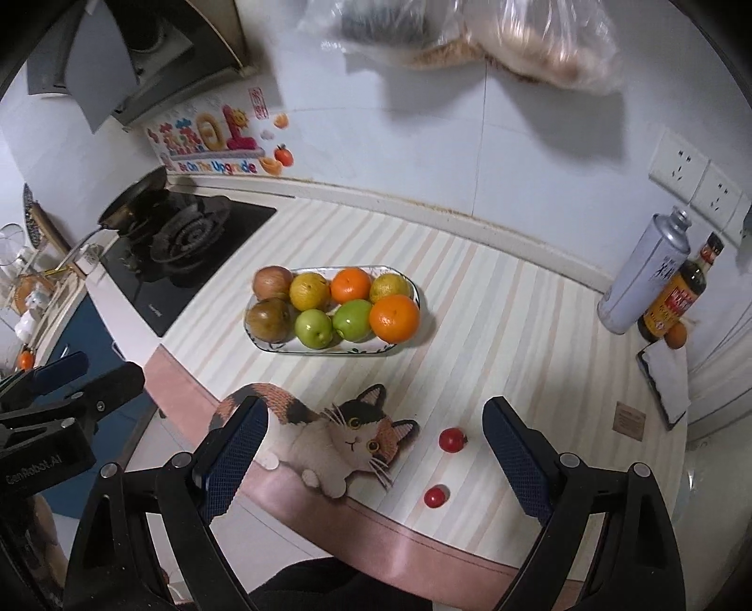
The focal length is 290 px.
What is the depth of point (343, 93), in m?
0.39
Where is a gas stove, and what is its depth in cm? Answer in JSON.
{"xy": [160, 262], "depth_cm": 52.1}
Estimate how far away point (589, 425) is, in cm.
31.0
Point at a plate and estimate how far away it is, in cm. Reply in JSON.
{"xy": [372, 344], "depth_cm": 40.1}
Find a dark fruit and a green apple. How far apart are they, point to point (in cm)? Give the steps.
Dark fruit: at (270, 323), depth ~ 38.6 cm
Green apple: at (351, 319), depth ~ 38.1 cm
Difference in the image plane ~ 11.4 cm
Depth difference = 38.6 - 38.1 = 0.5 cm
Total distance = sqrt(difference in the image plane**2 + depth difference**2) = sqrt(11.4**2 + 0.5**2) = 11.4 cm
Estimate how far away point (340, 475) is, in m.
0.32
